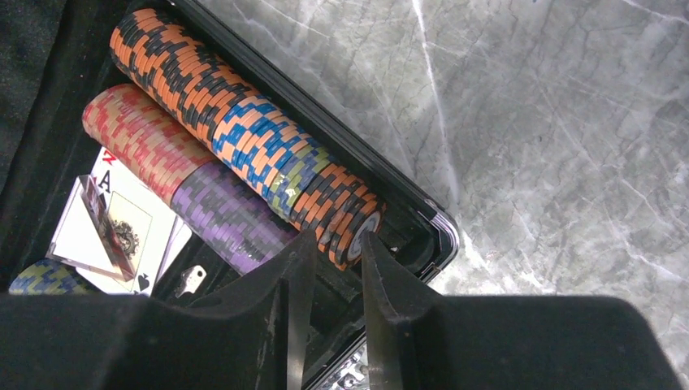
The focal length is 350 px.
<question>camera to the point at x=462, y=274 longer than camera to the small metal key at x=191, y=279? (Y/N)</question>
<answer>N</answer>
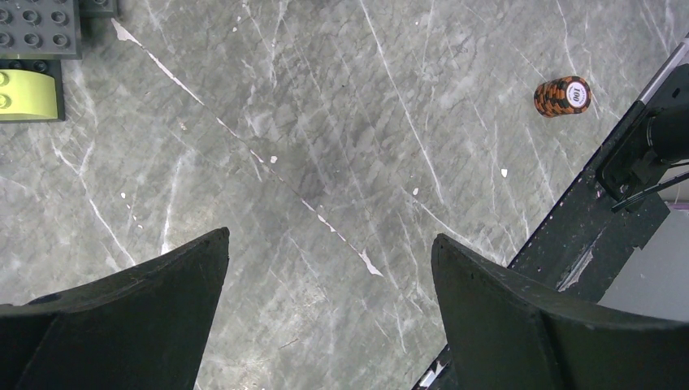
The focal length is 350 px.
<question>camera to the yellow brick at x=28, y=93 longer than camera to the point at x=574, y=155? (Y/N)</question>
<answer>N</answer>
